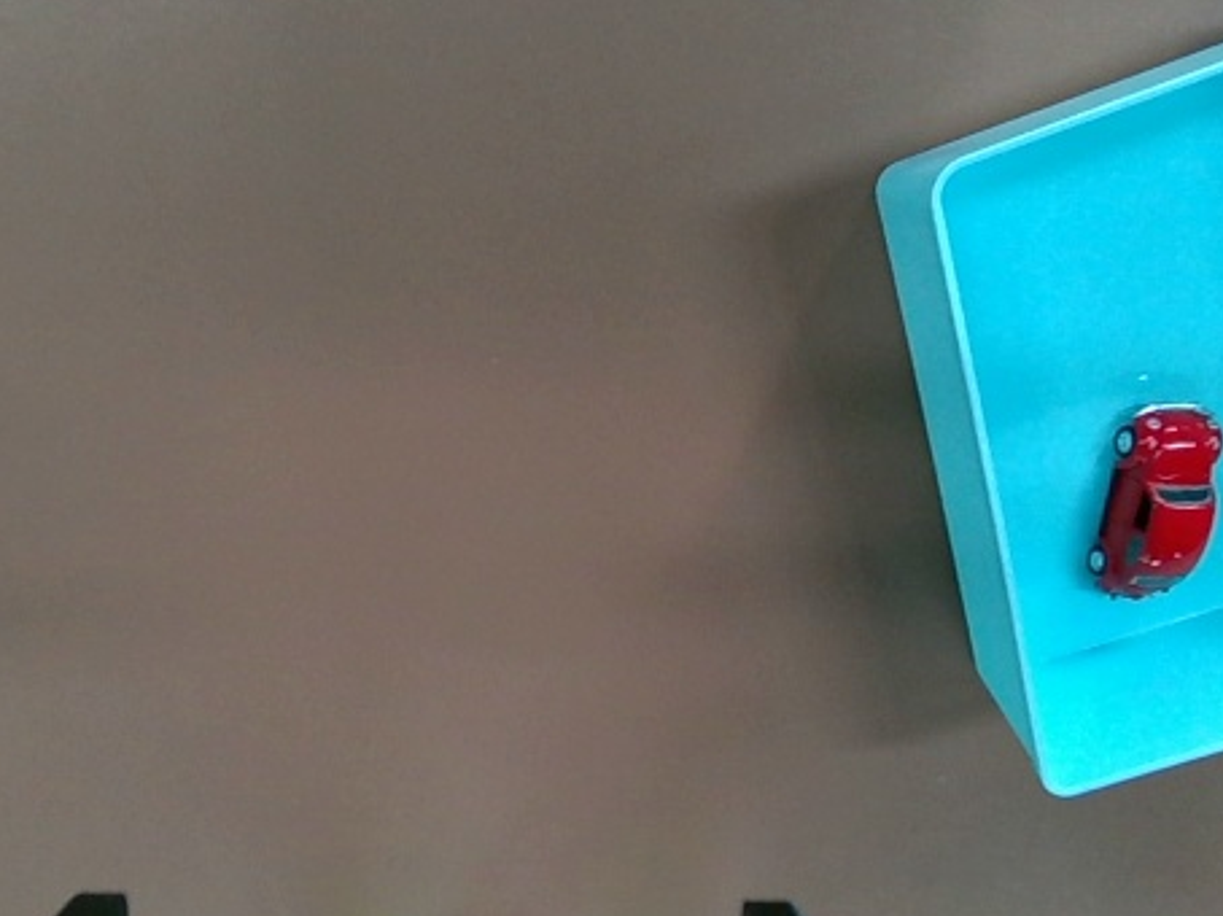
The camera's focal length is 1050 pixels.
At full length, the toy measures close to 10.0 centimeters.
From the viewpoint of this photo, the box is 49.6 centimeters away.
Looking through the camera, the toy is about 53.5 centimeters away.
